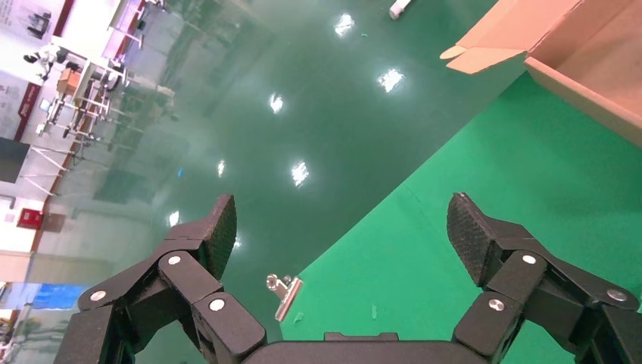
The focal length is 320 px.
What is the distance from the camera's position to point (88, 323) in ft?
0.261

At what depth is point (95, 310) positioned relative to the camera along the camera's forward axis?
0.083 metres

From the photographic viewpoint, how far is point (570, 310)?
0.303 ft

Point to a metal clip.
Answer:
[284, 296]
